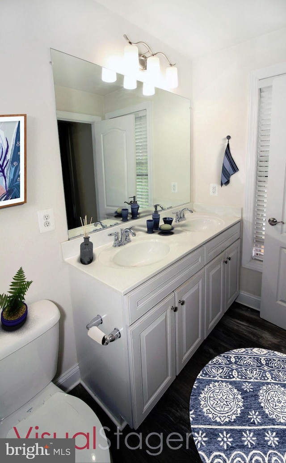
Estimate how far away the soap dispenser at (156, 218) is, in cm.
193.1
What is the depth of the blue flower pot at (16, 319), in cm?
108.6
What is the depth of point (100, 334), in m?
1.162
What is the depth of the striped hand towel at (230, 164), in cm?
220.7
